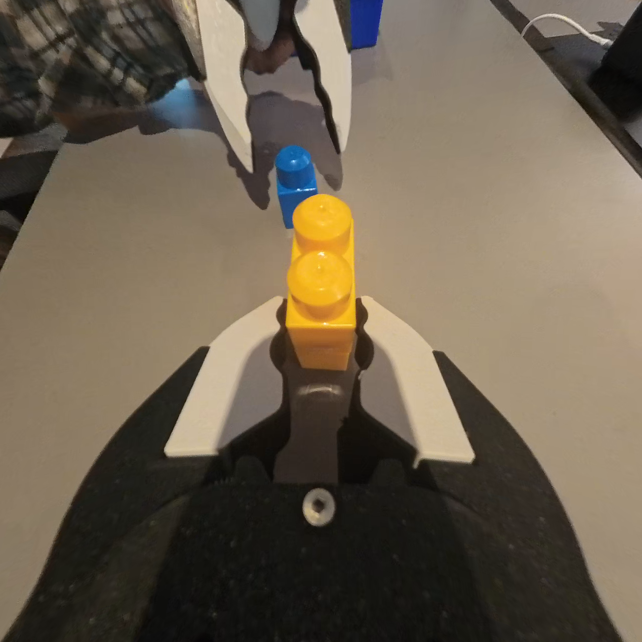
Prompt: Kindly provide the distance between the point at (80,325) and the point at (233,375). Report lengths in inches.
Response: 8.2 in

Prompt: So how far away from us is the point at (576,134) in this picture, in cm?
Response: 26.8 cm

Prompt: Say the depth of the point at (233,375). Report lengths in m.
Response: 0.082 m

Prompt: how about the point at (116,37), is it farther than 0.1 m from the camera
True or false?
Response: True

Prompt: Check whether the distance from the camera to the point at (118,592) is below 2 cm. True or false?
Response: False

